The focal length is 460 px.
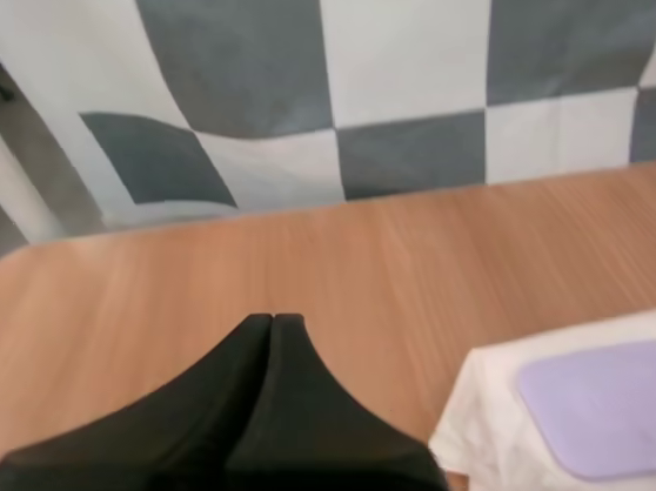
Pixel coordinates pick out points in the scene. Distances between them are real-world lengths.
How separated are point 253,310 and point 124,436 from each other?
346 millimetres

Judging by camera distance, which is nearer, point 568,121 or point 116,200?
point 568,121

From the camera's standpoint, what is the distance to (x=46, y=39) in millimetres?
396

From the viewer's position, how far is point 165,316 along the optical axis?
40.8cm

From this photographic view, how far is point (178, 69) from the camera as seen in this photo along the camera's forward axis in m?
0.416

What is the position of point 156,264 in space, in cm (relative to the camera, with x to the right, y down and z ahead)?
(-17.1, 1.9, 45.5)

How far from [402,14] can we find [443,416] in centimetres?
33.9

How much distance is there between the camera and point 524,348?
29.0 cm

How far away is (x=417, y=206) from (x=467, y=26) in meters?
0.177

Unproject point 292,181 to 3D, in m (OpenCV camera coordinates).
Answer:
(-0.039, -0.069, 0.492)

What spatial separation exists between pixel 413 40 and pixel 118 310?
1.214ft

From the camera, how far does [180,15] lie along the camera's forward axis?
386 mm

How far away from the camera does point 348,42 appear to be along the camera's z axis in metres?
0.417

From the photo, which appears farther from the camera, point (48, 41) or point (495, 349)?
point (48, 41)

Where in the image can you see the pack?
(550, 477)

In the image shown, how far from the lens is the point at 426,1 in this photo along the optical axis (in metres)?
0.404

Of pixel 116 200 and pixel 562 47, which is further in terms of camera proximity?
pixel 116 200

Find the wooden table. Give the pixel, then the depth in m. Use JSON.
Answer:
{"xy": [174, 302], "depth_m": 0.418}

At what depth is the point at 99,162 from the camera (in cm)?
48.6
